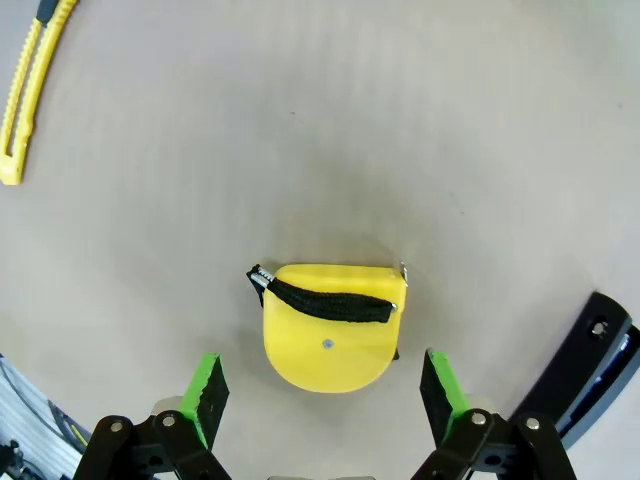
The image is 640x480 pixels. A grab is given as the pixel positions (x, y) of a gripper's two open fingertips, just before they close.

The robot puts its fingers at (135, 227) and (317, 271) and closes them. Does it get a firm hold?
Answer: No

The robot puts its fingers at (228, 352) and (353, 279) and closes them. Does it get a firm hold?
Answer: No

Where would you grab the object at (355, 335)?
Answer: [[246, 318], [414, 324]]

